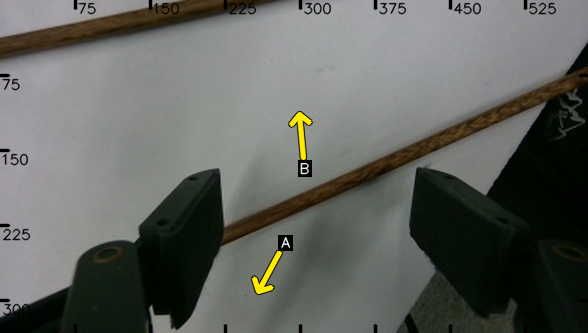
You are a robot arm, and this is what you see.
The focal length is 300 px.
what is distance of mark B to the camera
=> 11.2 cm
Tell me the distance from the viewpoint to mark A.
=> 12.3 cm
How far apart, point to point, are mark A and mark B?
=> 7.4 cm
